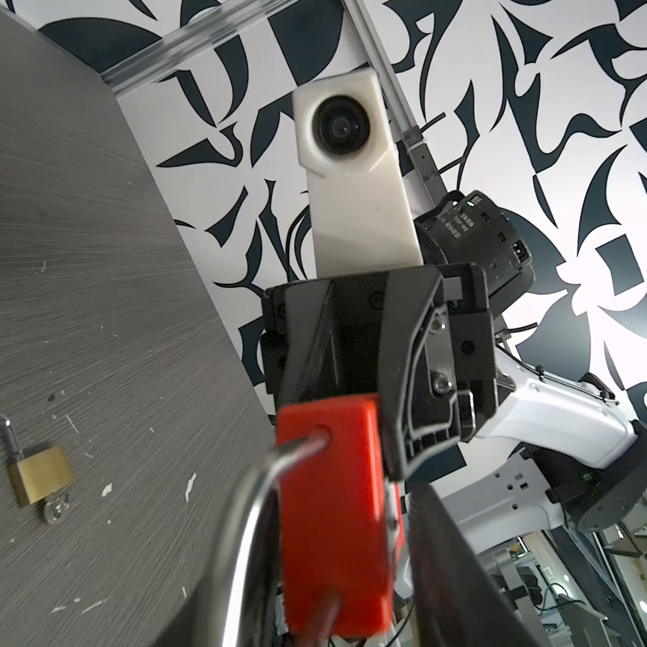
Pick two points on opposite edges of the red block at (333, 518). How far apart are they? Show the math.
Physical span: about 2.1 cm
Edges: (281, 523), (384, 514)
Span in the image = sqrt((384 - 281)^2 + (523 - 514)^2) = 103 px
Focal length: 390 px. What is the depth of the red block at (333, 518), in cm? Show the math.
Depth = focal length * physical span / span in the image = 390 * 2.1 / 103 = 8.0 cm
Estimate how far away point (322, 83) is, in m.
0.138
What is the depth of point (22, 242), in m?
0.337
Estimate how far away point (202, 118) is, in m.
0.726
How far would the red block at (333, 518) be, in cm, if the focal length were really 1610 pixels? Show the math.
Depth = focal length * physical span / span in the image = 1610 * 2.1 / 103 = 32.8 cm
